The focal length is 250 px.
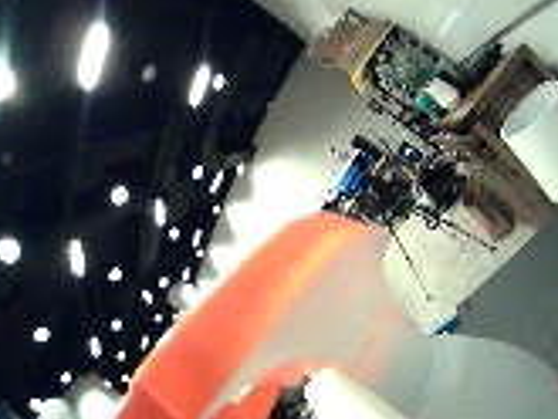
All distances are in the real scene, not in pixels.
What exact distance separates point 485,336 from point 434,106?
1291 mm

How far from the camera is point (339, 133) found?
558.7cm

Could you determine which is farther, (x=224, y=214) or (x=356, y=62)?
(x=224, y=214)

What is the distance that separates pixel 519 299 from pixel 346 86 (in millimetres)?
6027

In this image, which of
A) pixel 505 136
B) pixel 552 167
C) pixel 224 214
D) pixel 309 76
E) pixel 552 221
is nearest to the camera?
pixel 552 221

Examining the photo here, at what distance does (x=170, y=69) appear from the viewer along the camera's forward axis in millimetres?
3646

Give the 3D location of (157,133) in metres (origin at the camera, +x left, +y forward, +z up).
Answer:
(2.050, 4.200, 1.290)

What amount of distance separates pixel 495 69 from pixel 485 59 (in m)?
0.078

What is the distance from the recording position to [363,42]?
164.7 centimetres

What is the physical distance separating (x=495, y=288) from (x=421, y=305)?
5.865 ft

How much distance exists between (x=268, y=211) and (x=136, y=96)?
162.09 inches

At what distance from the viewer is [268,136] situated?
653.8 centimetres

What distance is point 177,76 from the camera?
3.834 m

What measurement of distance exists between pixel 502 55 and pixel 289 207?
5.778 meters

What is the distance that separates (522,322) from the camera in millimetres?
191

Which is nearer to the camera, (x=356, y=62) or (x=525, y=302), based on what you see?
(x=525, y=302)

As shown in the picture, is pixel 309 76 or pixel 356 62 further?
pixel 309 76

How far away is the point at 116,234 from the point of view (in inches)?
178.03

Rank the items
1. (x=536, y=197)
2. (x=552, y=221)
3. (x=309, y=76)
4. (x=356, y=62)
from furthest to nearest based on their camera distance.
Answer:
1. (x=309, y=76)
2. (x=356, y=62)
3. (x=536, y=197)
4. (x=552, y=221)

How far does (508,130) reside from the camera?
64.8 centimetres

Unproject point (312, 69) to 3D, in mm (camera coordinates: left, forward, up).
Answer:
(-641, 5742, 3324)

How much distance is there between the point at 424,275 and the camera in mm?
2013

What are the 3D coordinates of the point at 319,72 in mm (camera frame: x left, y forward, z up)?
(-791, 5669, 3210)
